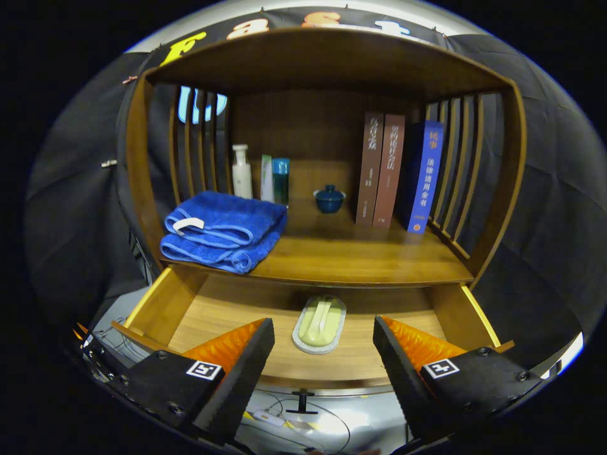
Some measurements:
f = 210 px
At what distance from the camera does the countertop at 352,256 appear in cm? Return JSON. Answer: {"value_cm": 32.1}
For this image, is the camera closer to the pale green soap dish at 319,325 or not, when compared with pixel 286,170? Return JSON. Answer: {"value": true}
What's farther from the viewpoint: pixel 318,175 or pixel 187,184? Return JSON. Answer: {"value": "pixel 318,175"}
